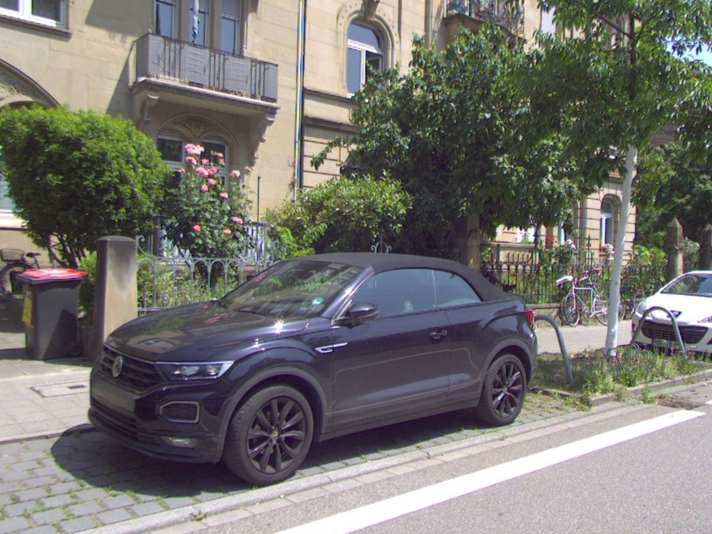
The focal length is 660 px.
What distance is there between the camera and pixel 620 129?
8031mm

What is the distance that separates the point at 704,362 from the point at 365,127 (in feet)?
24.0

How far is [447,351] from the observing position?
5.50m

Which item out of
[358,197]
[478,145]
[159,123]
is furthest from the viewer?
[159,123]

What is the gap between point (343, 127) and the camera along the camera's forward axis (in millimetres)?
17589

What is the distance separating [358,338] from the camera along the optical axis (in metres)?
4.86

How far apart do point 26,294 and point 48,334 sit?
58cm

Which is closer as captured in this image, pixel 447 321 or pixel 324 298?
pixel 324 298

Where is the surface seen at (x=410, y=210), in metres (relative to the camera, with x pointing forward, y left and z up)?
(11.50, -0.95, 0.96)

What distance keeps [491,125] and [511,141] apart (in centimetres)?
131

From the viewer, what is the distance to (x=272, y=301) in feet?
17.3

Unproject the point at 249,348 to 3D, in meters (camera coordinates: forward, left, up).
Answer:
(4.39, 0.72, -0.52)

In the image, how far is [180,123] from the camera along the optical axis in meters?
14.8

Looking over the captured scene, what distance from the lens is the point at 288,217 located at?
11080 millimetres

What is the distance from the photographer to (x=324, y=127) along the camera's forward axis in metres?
17.3

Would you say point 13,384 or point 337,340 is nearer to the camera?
point 337,340

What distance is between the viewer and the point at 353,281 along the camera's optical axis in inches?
207

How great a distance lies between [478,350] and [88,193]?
21.5ft

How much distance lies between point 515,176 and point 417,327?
6631 millimetres

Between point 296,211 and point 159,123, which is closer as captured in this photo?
point 296,211

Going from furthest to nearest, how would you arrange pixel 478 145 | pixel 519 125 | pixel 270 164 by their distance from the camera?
pixel 270 164 → pixel 478 145 → pixel 519 125

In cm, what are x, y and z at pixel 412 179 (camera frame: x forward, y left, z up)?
(1191, -103, 154)

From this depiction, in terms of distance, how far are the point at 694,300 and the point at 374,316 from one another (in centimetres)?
788
